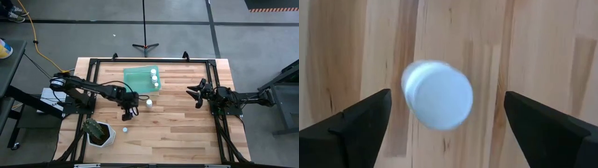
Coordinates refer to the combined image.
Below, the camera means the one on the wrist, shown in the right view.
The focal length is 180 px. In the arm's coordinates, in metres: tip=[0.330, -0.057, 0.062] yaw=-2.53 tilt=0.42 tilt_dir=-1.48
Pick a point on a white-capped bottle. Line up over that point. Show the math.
White-capped bottle: pixel (437, 95)
Spot straight below the gripper: (450, 100)
Gap right in the image: about -0.009 m
Gap up in the image: about 0.004 m
Image right, in the arm's axes = (cos(yaw), sin(yaw)) = (cos(-2.53), sin(-2.53)) = (-0.819, -0.574)
Image up, in the arm's axes = (-sin(yaw), cos(yaw)) = (0.574, -0.819)
Move = gap right * image right + gap up * image up = -0.009 * (-0.819, -0.574) + 0.004 * (0.574, -0.819) = (0.010, 0.002) m
Target = tip + move = (0.330, -0.057) + (0.010, 0.002) = (0.340, -0.055) m
Length of the move = sqrt(0.010^2 + 0.002^2) = 0.010 m
Lined up to begin with (within 0.02 m)? 0.010 < 0.02, so yes
